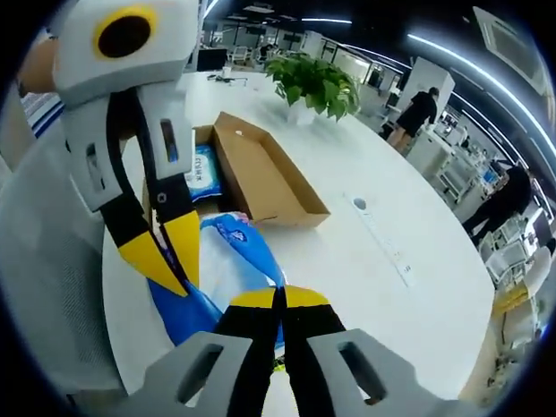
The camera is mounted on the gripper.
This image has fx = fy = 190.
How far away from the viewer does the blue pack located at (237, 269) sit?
~124 millimetres
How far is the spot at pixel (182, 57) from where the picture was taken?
~66 millimetres
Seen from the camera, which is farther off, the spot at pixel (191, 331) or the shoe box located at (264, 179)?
The shoe box located at (264, 179)
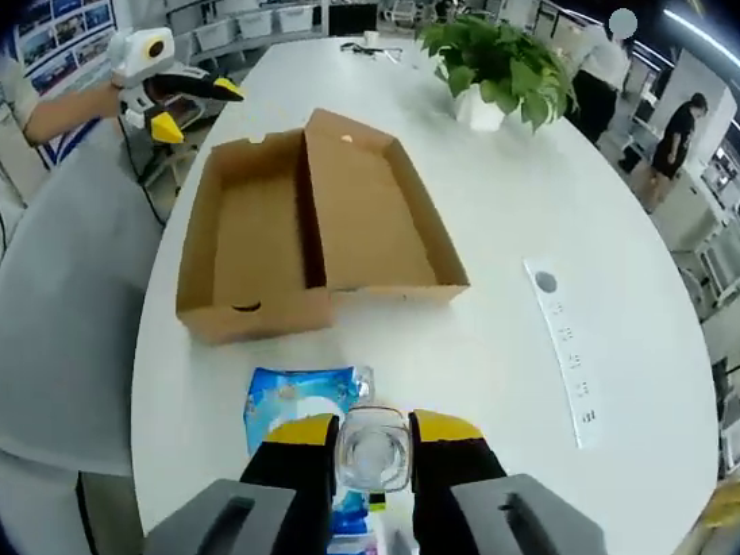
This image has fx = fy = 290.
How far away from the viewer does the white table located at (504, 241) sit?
~406 millimetres
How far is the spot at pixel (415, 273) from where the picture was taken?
~334 millimetres
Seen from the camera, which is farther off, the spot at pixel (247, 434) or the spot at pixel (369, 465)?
The spot at pixel (247, 434)
